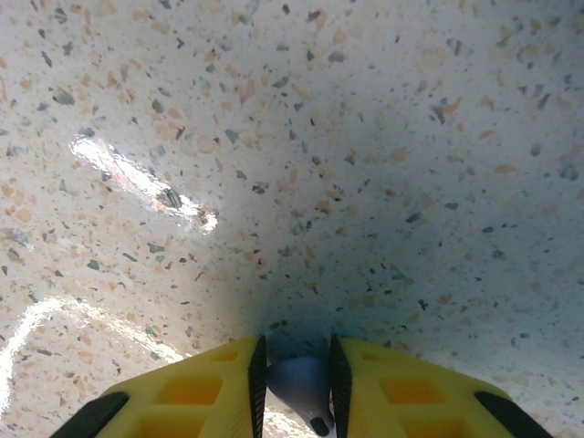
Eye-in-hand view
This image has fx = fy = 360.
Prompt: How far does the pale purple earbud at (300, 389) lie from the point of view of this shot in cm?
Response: Looks like 8.7 cm.

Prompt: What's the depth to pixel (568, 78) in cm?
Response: Pixel (568, 78) sits about 6.6 cm away.

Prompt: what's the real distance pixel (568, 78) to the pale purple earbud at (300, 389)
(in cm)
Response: I get 8.6 cm.

